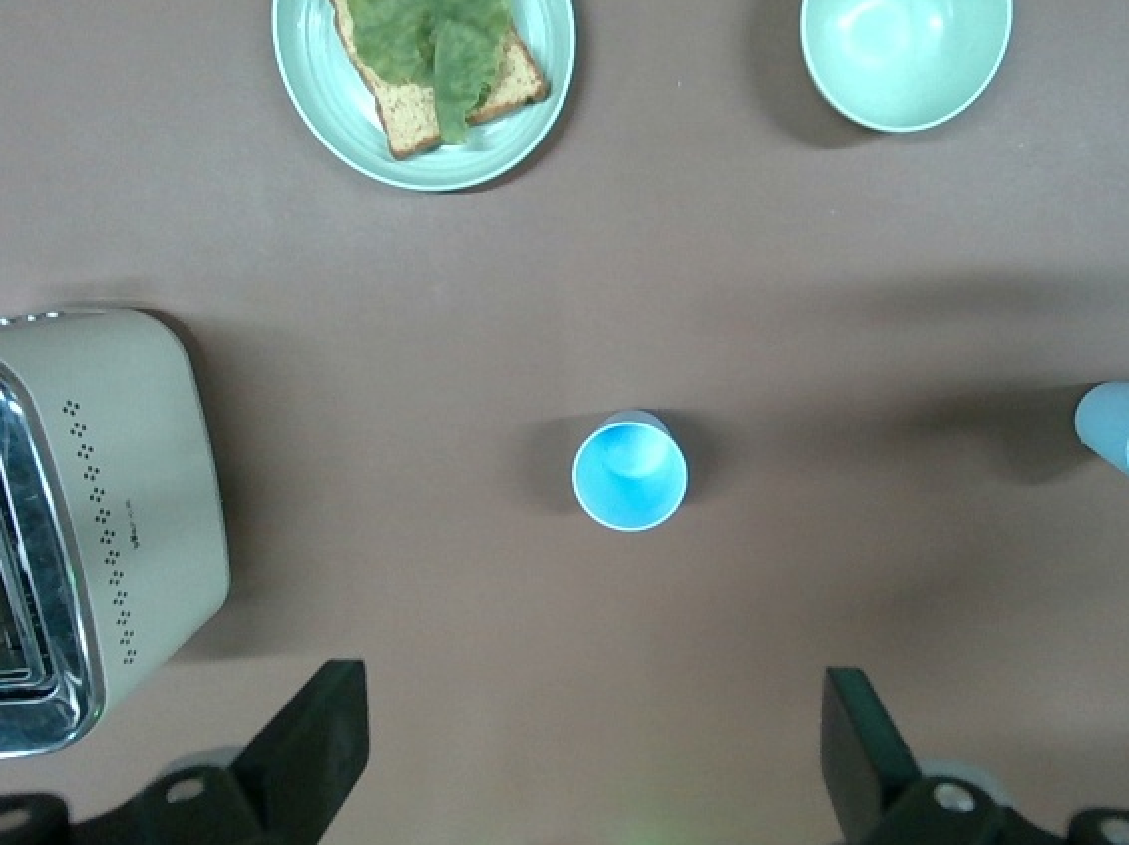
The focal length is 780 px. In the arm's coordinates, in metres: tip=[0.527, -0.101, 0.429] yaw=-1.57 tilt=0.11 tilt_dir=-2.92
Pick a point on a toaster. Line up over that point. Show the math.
Toaster: pixel (112, 539)
Where the gripper would land: (616, 386)
Error right in the picture ≈ -0.304 m
Error up in the picture ≈ -0.063 m
Picture right, in the arm's axes = (cos(yaw), sin(yaw)) = (cos(-1.57), sin(-1.57)) = (0.001, -1.000)
Picture up, in the arm's axes = (-sin(yaw), cos(yaw)) = (1.000, 0.001)
Move = error right * picture right + error up * picture up = -0.304 * (0.001, -1.000) + (-0.063) * (1.000, 0.001) = (-0.063, 0.304) m
Target = tip + move = (0.527, -0.101) + (-0.063, 0.304) = (0.464, 0.203) m
Distance to move = sqrt((-0.063)^2 + 0.304^2) = 0.310 m
Lined up already (within 0.02 m)? 0.310 >= 0.02, so no
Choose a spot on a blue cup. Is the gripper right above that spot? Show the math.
Blue cup: pixel (631, 467)
Where the gripper would land: (616, 386)
Error right in the picture ≈ 0.010 m
Error up in the picture ≈ -0.062 m
Picture right, in the arm's axes = (cos(yaw), sin(yaw)) = (cos(-1.57), sin(-1.57)) = (0.001, -1.000)
Picture up, in the arm's axes = (-sin(yaw), cos(yaw)) = (1.000, 0.001)
Move = error right * picture right + error up * picture up = 0.010 * (0.001, -1.000) + (-0.062) * (1.000, 0.001) = (-0.062, -0.010) m
Target = tip + move = (0.527, -0.101) + (-0.062, -0.010) = (0.465, -0.111) m
Distance to move = sqrt((-0.062)^2 + (-0.010)^2) = 0.063 m
Lined up (within 0.02 m)? 0.063 >= 0.02, so no
